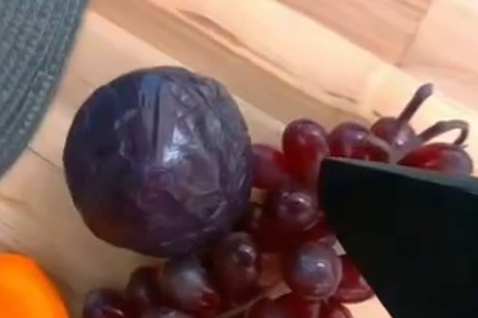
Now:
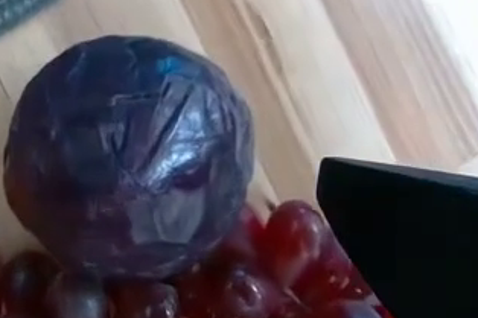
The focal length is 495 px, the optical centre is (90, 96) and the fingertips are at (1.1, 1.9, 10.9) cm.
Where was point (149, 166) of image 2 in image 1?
[156, 152]
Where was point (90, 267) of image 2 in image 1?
[168, 245]
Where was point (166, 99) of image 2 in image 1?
[146, 106]
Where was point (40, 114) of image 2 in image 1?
[77, 160]
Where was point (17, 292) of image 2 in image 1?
[145, 302]
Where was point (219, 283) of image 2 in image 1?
[274, 212]
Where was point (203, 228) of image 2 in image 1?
[223, 175]
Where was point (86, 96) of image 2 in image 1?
[97, 132]
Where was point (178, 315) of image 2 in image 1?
[258, 250]
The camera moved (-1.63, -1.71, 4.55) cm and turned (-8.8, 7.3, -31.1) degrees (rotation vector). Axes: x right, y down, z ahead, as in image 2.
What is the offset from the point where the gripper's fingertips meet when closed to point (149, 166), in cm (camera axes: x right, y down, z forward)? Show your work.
Match in image 1: (156, 152)
Lens distortion: small
Without the rotation = (156, 152) rotated by (8.8, -7.3, 31.1) degrees = (77, 88)
Parallax in y = 88 - 166 = -78 px
Pixels from centre = 88 - 96 = -8 px
Depth = (focal length × move down - pixels from centre × move ahead) / parallax = (495 × (-1.71) - (-8) × 4.55) / (-78) = (-846.45 - (-36.4)) / (-78) = -810.05 / (-78) = 10.4 cm
Right of the camera = (x - centre x) × depth / focal length = (149 - 90) × 10.4 / 495 = 1.2 cm
Down from the camera = (y - centre y) × depth / focal length = (166 - 96) × 10.4 / 495 = 1.5 cm
From the fingertips = (right, down, depth) - fingertips = (1.2, 1.5, 10.4) - (1.1, 1.9, 10.9) = (0.1, -0.4, -0.5) cm
Between the fingers? yes
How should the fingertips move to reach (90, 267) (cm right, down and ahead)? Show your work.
Match in image 1: (168, 245)
Lens distortion: small
Without the rotation = (168, 245) rotated by (8.8, -7.3, 31.1) degrees = (41, 170)
Parallax in y = 170 - 267 = -97 px
Pixels from centre = 170 - 96 = 74 px
Depth = (focal length × move down - pixels from centre × move ahead) / parallax = (495 × (-1.71) - 74 × 4.55) / (-97) = (-846.45 - 336.7) / (-97) = -1183.15 / (-97) = 12.2 cm
Right of the camera = (x - centre x) × depth / focal length = (90 - 90) × 12.2 / 495 = 0.0 cm
Down from the camera = (y - centre y) × depth / focal length = (267 - 96) × 12.2 / 495 = 4.2 cm
From the fingertips = (right, down, depth) - fingertips = (0.0, 4.2, 12.2) - (1.1, 1.9, 10.9) = (-1.1, 2.3, 1.3) cm
Between the fingers? no
